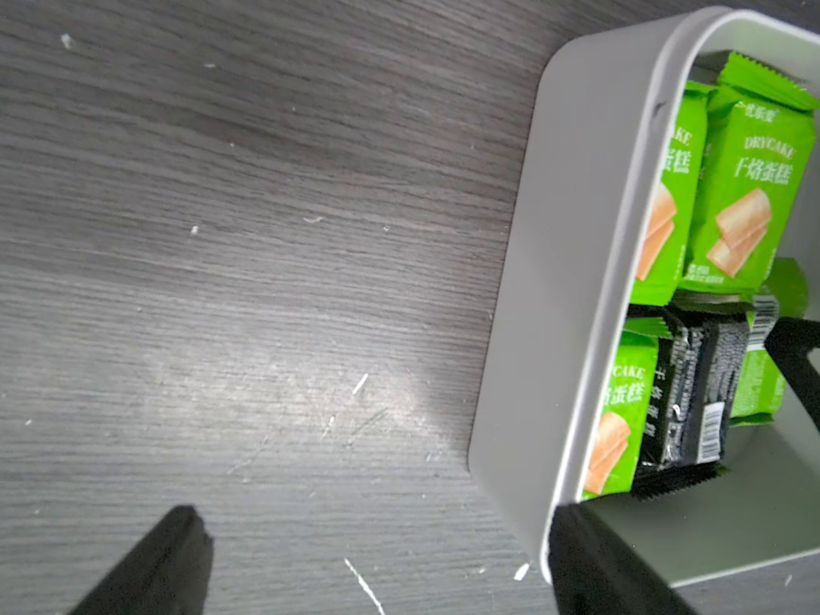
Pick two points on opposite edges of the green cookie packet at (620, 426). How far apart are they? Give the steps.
Physical span ≈ 6.7 cm
Edges: (604, 495), (647, 318)
Span in pixels = √((647 − 604)² + (495 − 318)²) = 182 px
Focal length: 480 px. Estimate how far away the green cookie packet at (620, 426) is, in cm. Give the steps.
Depth = focal length × physical span ÷ span in pixels = 480 × 6.7 ÷ 182 = 17.7 cm
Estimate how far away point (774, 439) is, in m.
0.252
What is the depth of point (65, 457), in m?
0.155
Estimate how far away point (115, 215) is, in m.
0.143
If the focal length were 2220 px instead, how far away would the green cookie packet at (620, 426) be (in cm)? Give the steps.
Depth = focal length × physical span ÷ span in pixels = 2220 × 6.7 ÷ 182 = 81.7 cm
